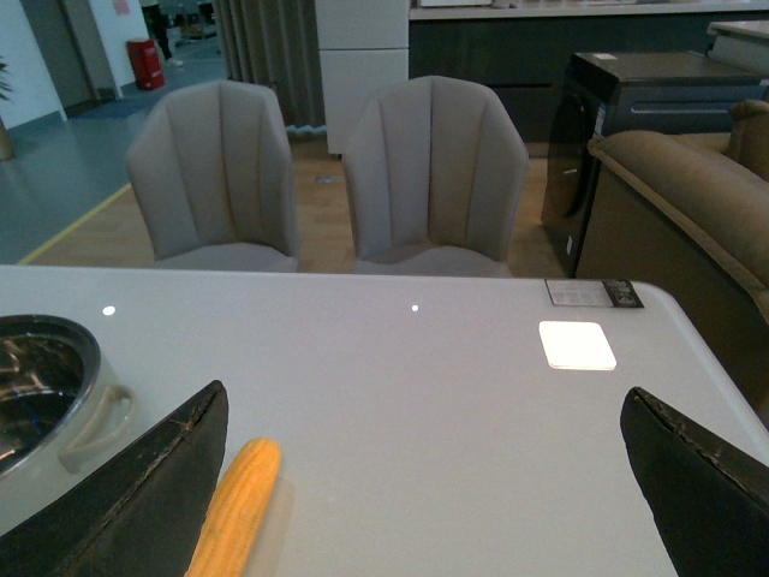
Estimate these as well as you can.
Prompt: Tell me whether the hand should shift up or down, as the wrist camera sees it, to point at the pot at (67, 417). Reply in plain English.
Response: Looks like down.

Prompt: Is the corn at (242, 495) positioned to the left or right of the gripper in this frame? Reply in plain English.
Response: It's left for the corn at (242, 495).

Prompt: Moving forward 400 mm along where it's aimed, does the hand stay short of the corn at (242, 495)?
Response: No

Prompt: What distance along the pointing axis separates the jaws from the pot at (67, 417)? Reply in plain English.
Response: Still 193 mm.

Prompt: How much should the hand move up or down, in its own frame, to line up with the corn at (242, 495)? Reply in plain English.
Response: The gripper should go 281 mm down.

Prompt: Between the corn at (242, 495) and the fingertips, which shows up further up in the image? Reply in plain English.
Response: The fingertips are further up in the image.

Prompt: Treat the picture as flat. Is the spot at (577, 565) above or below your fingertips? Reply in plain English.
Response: The spot at (577, 565) appears below the fingertips in the picture.

